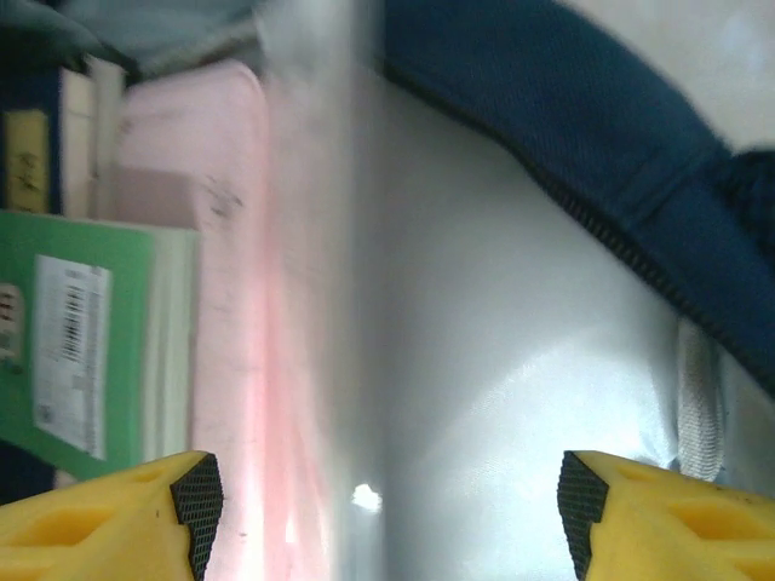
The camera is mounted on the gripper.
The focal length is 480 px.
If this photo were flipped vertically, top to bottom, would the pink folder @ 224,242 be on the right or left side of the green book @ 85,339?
Right

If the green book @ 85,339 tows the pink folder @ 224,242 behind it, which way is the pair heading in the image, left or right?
Left

